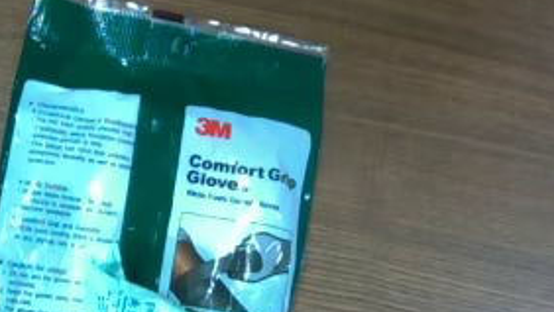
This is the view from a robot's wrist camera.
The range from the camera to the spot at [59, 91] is 10 inches.
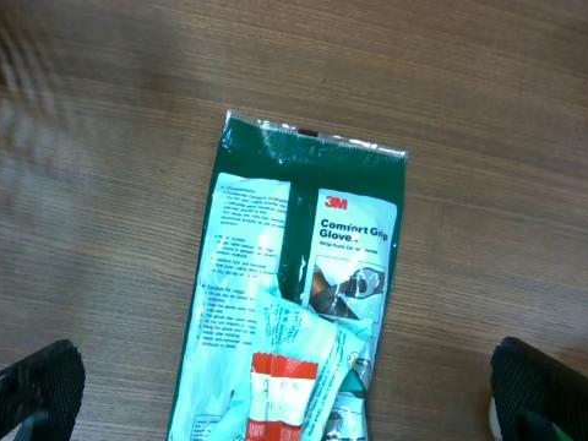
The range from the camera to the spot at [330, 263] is 11 inches.
